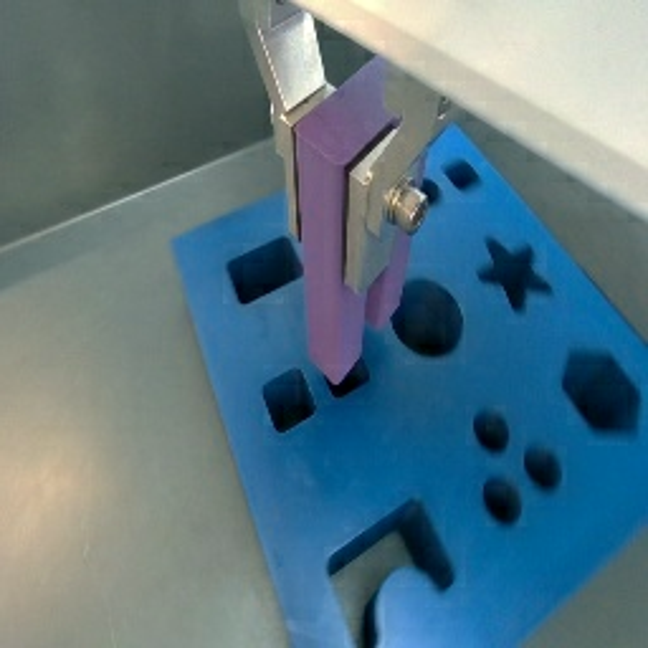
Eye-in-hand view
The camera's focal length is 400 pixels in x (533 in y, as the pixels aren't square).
| closer one (the surface at <145, 34>, the surface at <540, 297>) | The surface at <540, 297>. |
| measured depth of the surface at <373, 441> | 19.8 cm. |
| the surface at <532, 264>-the surface at <421, 130> closer to camera | The surface at <421, 130>. |
